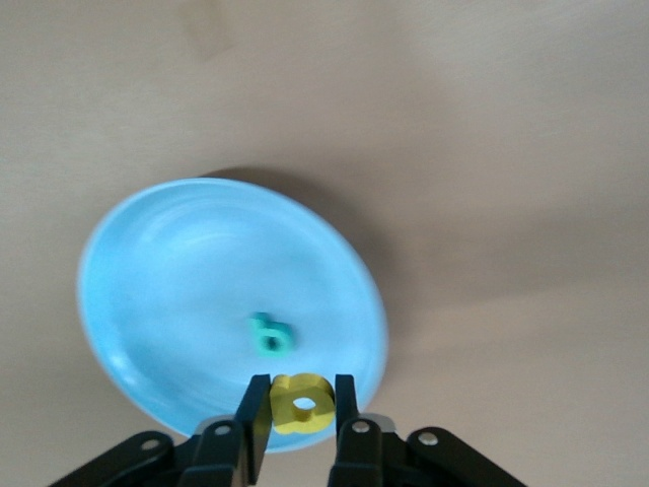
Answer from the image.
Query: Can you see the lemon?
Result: No
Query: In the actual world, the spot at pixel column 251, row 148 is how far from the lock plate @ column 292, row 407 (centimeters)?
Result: Can't see any lock plate
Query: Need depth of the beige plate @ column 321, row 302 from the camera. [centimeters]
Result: Not in this picture
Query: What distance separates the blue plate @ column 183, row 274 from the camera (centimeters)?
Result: 26.0
